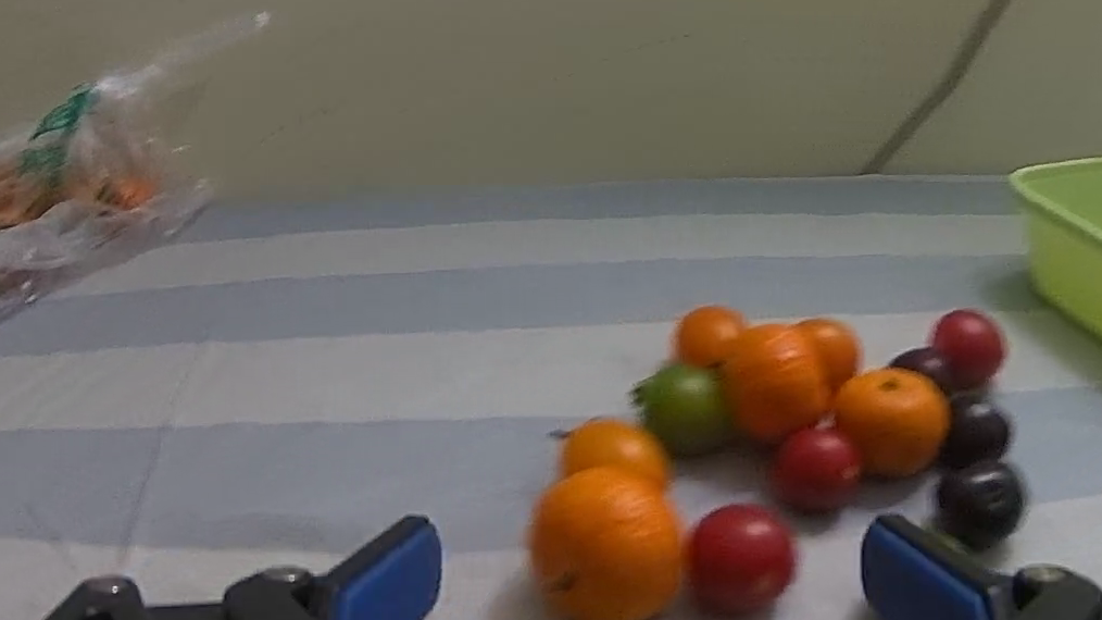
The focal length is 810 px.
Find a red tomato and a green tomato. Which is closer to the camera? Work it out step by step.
Red tomato: pixel (741, 562), depth ≈ 20.0 cm
Green tomato: pixel (681, 406), depth ≈ 25.2 cm
Depths: 20.0 < 25.2
Closer to the camera: red tomato
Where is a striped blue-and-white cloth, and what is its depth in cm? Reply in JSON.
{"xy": [283, 381], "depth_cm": 29.3}
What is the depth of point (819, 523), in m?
0.24
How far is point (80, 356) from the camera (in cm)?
30.1
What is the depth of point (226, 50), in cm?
40.3
